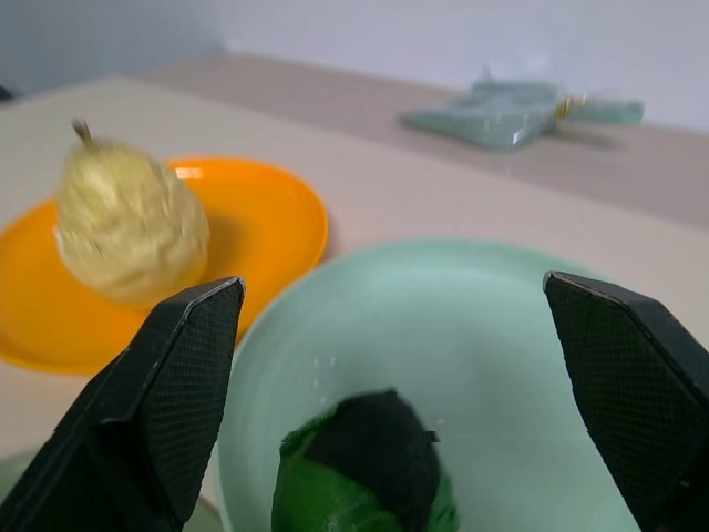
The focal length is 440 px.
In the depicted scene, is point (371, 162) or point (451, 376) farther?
point (371, 162)

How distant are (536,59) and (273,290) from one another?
0.41 meters

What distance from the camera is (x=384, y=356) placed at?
20.2 centimetres

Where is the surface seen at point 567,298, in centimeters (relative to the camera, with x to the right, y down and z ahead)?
(4.5, 0.7, 9.0)

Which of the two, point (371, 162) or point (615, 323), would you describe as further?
point (371, 162)

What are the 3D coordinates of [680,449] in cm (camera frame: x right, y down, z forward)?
(4.6, 2.6, 6.1)

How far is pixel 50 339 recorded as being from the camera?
0.21m

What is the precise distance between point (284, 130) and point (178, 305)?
38.5 cm

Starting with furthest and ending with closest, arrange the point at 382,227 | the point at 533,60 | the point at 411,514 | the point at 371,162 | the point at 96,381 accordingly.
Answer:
the point at 533,60 > the point at 371,162 > the point at 382,227 > the point at 411,514 > the point at 96,381

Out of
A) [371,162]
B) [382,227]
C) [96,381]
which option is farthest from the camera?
[371,162]

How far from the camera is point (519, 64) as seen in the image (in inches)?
18.71

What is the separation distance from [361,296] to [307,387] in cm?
5.9

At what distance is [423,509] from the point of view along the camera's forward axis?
0.364 ft

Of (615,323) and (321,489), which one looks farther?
(321,489)

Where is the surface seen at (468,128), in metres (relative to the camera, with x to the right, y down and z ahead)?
(0.110, -0.126, 0.400)

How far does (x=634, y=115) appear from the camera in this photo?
38.7 cm

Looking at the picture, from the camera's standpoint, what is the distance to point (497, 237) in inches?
11.00

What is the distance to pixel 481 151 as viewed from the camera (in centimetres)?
38.3

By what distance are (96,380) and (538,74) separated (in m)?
0.52

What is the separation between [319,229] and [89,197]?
0.12m

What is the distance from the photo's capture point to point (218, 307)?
0.285 feet

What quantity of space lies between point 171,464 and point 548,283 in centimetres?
8.2

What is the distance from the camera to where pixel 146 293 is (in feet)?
0.70
